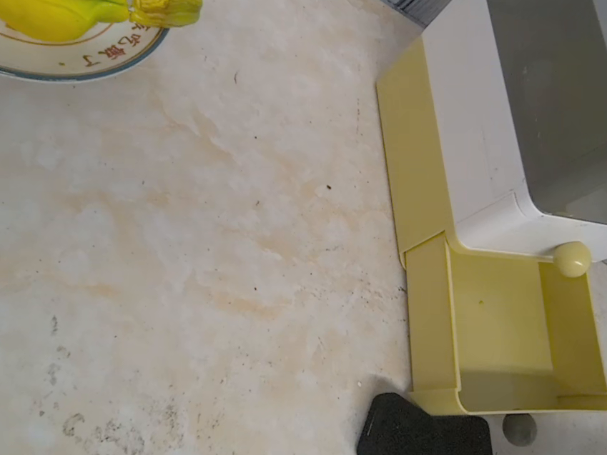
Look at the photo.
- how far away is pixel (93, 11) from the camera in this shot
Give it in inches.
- Depth: 12.5 in.
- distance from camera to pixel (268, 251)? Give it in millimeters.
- Estimated at 376 mm.
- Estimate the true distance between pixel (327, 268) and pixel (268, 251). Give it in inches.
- Around 2.1 in, point to point.
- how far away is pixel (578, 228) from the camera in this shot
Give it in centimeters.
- 33.4 cm or so.
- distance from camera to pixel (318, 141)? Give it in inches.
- Roughly 17.1 in from the viewpoint.
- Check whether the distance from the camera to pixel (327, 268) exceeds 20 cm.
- Yes
